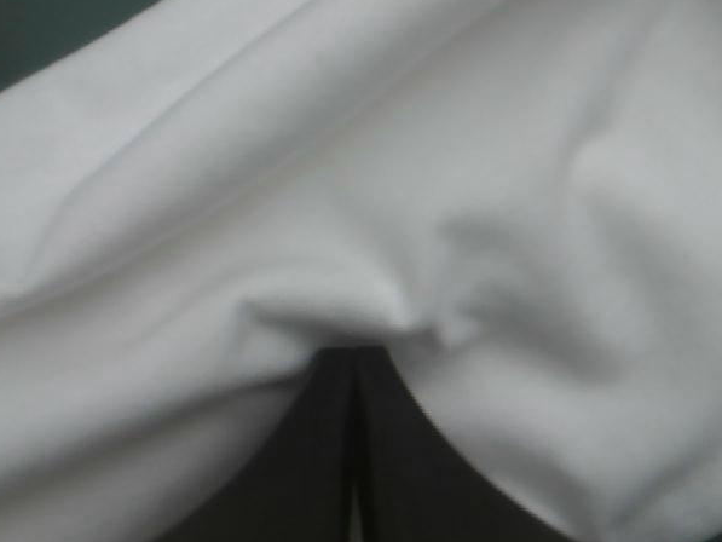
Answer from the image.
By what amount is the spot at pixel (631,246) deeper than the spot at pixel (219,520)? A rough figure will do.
6 cm
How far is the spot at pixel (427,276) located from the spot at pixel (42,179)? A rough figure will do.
7 cm
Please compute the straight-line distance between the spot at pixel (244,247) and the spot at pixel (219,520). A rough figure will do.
6 cm
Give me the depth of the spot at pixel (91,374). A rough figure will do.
11 cm
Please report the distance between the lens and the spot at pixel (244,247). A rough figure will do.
11 cm
